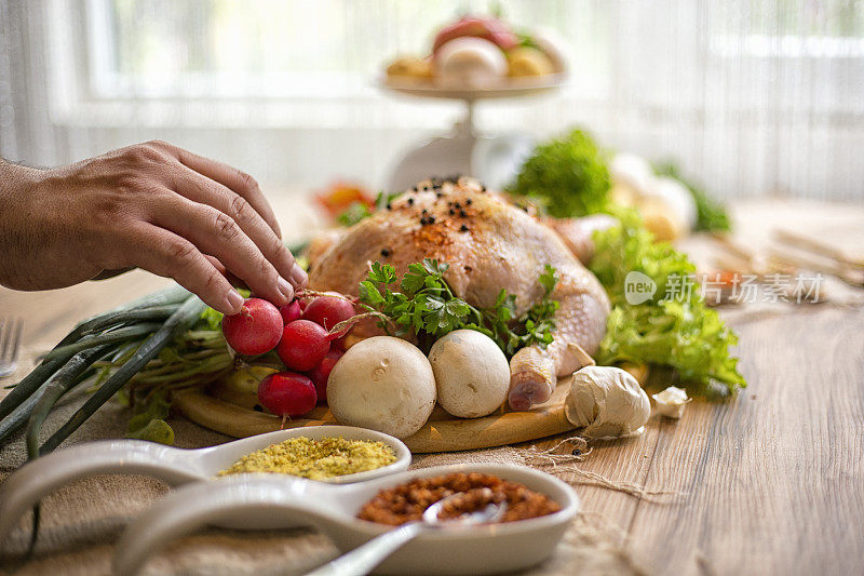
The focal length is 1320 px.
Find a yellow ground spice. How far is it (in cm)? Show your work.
Location: (316, 458)
Edges: (219, 473), (394, 454)
Span in pixels = √((394 - 219)² + (473 - 454)²) = 176 px
True span ≈ 10.3 cm
Distance from the camera = focal length · true span / span in pixels = 1320 · 10.3 / 176 = 77.3 cm
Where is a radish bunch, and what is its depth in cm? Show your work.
Location: (292, 347)
Edges: (292, 300), (294, 415)
Span in pixels = √((294 - 292)² + (415 - 300)²) = 115 px
True span ≈ 7.6 cm
Distance from the camera = focal length · true span / span in pixels = 1320 · 7.6 / 115 = 87.2 cm
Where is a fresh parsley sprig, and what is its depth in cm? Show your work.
Location: (453, 312)
Edges: (360, 291), (554, 323)
Span in pixels = √((554 - 360)² + (323 - 291)²) = 197 px
True span ≈ 13.3 cm
Distance from the camera = focal length · true span / span in pixels = 1320 · 13.3 / 197 = 89.1 cm
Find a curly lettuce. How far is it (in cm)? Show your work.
Location: (663, 311)
Edges: (598, 231), (730, 391)
Span in pixels = √((730 - 598)² + (391 - 231)²) = 207 px
True span ≈ 15.5 cm
Distance from the camera = focal length · true span / span in pixels = 1320 · 15.5 / 207 = 98.8 cm
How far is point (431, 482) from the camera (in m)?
0.73
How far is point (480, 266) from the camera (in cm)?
92.1
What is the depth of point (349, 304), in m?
0.91
